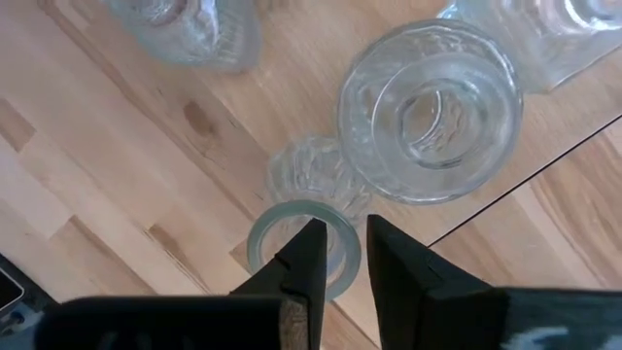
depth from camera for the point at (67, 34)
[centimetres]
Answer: 24.6 centimetres.
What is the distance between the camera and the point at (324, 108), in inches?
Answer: 7.9 inches.
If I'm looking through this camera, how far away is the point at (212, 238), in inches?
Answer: 11.2 inches.
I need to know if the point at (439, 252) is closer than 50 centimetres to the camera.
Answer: Yes.
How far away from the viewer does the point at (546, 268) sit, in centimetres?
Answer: 26.5 centimetres.
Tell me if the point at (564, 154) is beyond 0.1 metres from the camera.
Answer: Yes.
